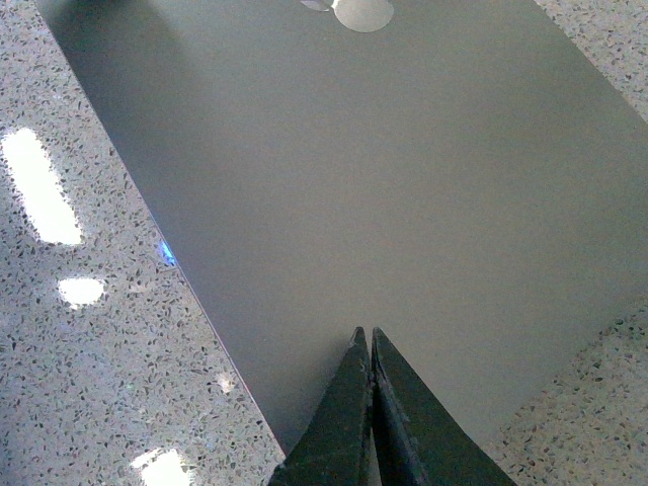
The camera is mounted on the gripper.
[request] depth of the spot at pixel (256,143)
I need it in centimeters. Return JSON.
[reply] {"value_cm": 12.0}
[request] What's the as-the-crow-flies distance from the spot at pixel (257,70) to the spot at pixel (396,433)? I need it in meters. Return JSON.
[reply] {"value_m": 0.111}
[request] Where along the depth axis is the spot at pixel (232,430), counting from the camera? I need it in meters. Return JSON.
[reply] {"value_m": 0.183}
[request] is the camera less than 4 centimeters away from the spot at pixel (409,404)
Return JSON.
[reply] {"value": false}
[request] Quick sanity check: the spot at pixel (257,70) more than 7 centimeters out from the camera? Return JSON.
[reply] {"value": true}
